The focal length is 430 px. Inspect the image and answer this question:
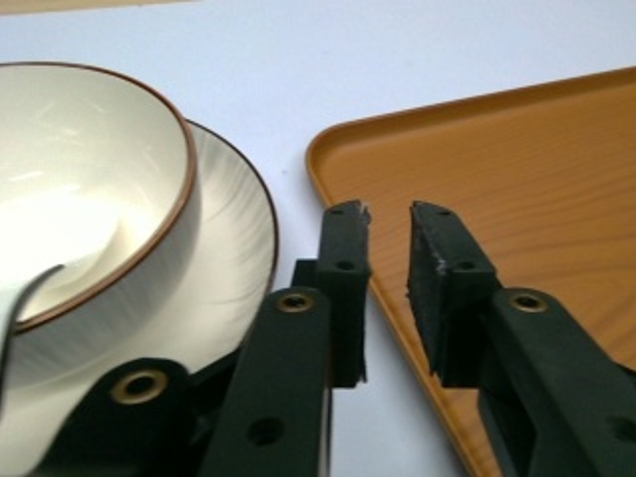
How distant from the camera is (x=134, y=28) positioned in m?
0.32

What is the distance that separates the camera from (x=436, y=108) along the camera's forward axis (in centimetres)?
25.8

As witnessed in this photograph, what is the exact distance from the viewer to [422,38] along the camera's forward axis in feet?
1.11

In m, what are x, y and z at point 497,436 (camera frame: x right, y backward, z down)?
(0.031, -0.072, 0.035)

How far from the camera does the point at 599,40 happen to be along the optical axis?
14.12 inches

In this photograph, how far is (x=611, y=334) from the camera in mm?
175

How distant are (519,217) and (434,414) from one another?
11.6 centimetres

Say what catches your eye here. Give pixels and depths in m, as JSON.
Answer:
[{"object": "bowl", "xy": [64, 187], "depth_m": 0.176}, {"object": "plate", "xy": [235, 247], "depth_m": 0.190}]

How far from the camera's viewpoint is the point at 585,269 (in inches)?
7.74

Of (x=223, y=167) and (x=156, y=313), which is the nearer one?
(x=156, y=313)

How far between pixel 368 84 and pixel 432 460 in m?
0.23

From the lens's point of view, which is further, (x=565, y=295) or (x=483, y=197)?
(x=483, y=197)

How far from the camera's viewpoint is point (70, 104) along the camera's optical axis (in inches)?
6.52

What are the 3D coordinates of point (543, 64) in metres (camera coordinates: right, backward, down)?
(0.179, -0.326, -0.138)

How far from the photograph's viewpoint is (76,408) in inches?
2.33

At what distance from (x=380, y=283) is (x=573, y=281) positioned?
0.09 meters

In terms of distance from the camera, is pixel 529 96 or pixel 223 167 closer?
pixel 223 167

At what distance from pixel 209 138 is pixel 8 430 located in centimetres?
13.3
